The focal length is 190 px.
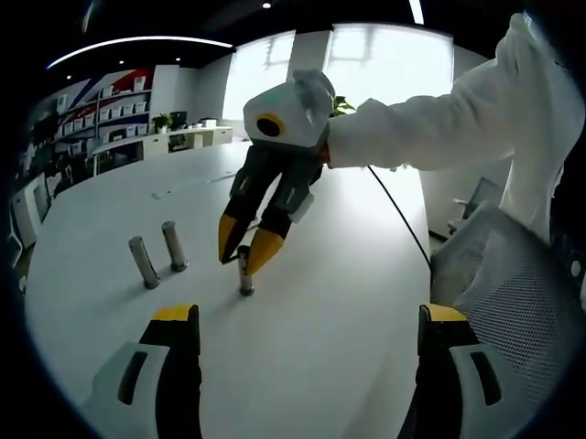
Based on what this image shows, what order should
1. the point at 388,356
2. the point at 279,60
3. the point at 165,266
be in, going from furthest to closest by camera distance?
the point at 279,60
the point at 165,266
the point at 388,356

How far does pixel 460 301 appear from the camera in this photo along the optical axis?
219 mm

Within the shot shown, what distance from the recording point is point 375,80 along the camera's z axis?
190.8cm

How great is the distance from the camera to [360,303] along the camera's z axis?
0.713 feet

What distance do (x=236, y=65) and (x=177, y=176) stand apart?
4202mm

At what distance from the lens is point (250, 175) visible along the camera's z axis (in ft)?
0.627

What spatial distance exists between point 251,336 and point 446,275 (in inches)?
12.70

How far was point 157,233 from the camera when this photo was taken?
26.1 cm

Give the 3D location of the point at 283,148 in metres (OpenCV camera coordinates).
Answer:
(-0.021, -0.074, 0.182)

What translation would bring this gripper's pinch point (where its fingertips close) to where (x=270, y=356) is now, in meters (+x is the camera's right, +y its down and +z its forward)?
(-0.035, 0.064, 0.030)

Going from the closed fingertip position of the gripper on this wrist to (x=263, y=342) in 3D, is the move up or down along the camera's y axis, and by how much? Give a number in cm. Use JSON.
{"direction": "down", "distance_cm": 5.6}

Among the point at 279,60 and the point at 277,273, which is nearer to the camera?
the point at 277,273

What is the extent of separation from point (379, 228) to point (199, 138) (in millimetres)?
3704

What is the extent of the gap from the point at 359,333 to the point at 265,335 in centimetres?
9.9

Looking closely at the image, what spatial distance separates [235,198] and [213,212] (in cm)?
19.6

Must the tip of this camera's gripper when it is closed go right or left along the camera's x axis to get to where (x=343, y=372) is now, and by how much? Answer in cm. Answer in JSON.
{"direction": "right", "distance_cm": 3.3}

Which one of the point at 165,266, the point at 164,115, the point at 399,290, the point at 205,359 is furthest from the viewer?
the point at 164,115

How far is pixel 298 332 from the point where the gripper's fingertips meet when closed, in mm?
78

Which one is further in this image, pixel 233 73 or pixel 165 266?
pixel 233 73

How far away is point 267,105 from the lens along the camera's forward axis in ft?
0.442

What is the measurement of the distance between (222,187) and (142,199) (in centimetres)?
22.5

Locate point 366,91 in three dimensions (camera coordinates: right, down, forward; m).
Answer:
(0.823, -1.742, 2.042)

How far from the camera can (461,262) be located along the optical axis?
252 millimetres

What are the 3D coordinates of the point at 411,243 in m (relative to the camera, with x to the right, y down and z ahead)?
(0.223, 0.043, 0.359)

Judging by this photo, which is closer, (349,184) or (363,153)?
(363,153)

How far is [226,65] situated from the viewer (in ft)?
9.839

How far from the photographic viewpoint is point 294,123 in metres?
0.144
